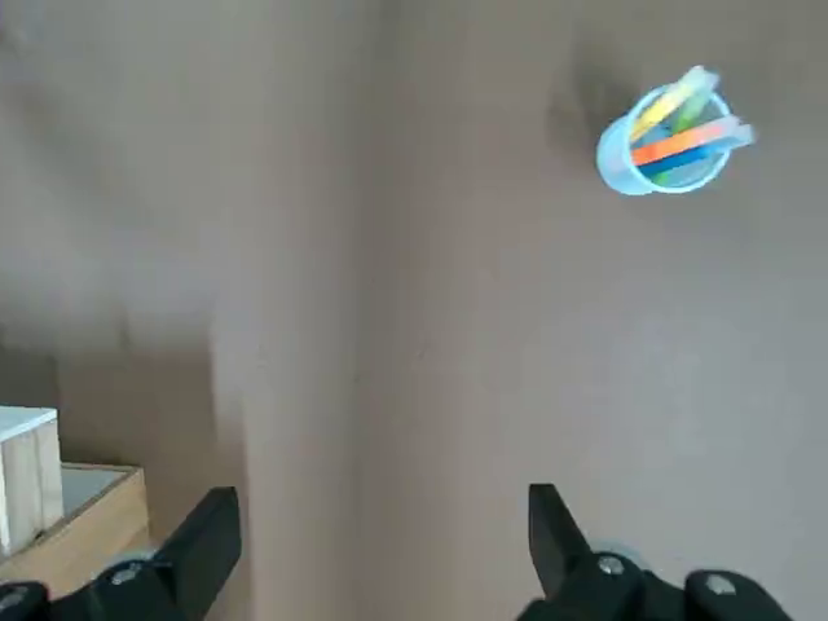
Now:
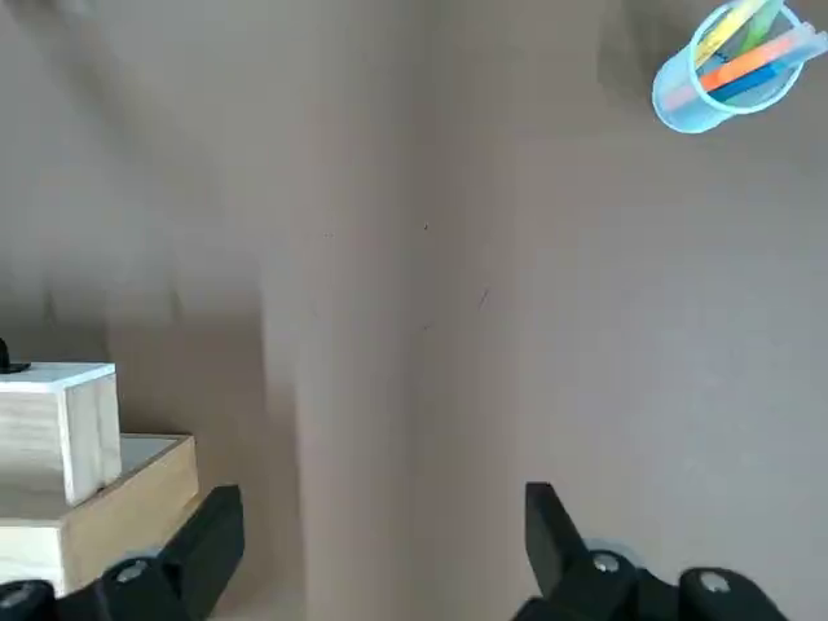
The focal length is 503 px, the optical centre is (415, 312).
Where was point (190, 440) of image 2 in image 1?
[139, 473]
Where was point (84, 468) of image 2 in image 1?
[22, 517]
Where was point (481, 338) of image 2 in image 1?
[426, 383]
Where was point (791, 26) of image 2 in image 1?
[719, 115]
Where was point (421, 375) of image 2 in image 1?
[367, 416]
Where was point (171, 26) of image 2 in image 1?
[118, 60]
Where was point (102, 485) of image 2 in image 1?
[41, 531]
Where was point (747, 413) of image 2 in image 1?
[675, 461]
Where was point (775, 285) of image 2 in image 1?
[706, 343]
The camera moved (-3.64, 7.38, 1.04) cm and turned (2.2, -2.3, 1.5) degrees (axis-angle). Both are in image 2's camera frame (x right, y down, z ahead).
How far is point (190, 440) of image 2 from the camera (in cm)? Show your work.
Same point in image 1: (139, 473)
Lens distortion: small
With the camera's turn undone = (139, 473) rotated by (-2.2, 2.3, -1.5) degrees = (166, 498)
Disparity in y = 498 - 440 = 58 px
Pixels from centre = 498 - 312 = 186 px
Depth = (focal length * move down - pixels from centre * move ahead) / disparity = (503 * 7.38 - 186 * 1.04) / 58 = (3712.14 - 193.44) / 58 = 3518.7 / 58 = 60.7 cm
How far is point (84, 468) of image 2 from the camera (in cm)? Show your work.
Same point in image 1: (22, 517)
Lens distortion: small
With the camera's turn undone = (22, 517) rotated by (-2.2, 2.3, -1.5) degrees = (53, 543)
Disparity in y = 543 - 468 = 75 px
Pixels from centre = 543 - 312 = 231 px
Depth = (focal length * move down - pixels from centre * move ahead) / disparity = (503 * 7.38 - 231 * 1.04) / 75 = (3712.14 - 240.24) / 75 = 3471.9 / 75 = 46.3 cm
